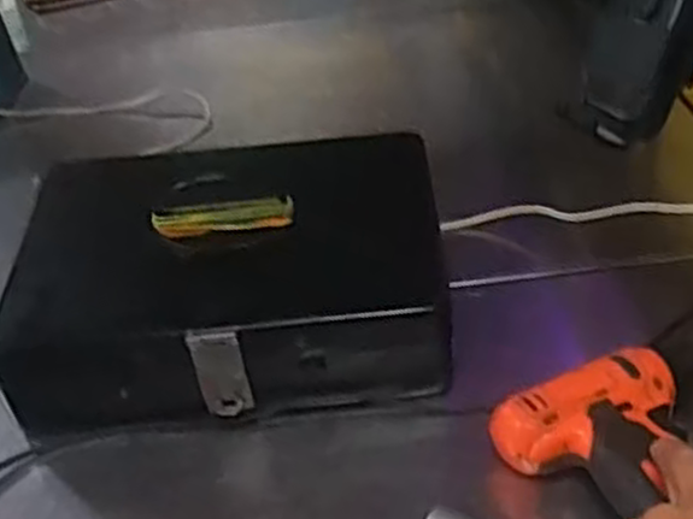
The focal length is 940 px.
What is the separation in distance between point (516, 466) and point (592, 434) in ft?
0.160

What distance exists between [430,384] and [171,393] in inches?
6.85

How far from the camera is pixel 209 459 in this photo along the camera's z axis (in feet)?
2.008

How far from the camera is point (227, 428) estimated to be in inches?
24.61

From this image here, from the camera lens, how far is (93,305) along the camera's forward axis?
63.9cm

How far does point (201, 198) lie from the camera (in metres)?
0.653

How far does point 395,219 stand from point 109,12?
2.951 feet

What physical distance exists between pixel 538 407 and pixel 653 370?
0.080m

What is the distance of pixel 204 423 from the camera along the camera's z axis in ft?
2.080

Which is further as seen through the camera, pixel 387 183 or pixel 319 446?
pixel 387 183

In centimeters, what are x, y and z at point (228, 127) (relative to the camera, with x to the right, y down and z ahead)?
(-12.5, -13.9, 103.4)

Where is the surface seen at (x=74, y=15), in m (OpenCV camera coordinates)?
(-0.381, -0.340, 1.395)

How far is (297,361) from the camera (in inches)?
23.71

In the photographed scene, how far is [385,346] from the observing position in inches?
23.94

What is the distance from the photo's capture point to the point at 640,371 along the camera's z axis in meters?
0.557

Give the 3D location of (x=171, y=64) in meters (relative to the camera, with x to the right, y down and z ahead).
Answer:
(-0.265, -0.295, 1.500)

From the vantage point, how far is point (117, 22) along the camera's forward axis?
56.41 inches

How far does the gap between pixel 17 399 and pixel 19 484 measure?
0.056m

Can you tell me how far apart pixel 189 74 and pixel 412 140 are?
0.872m
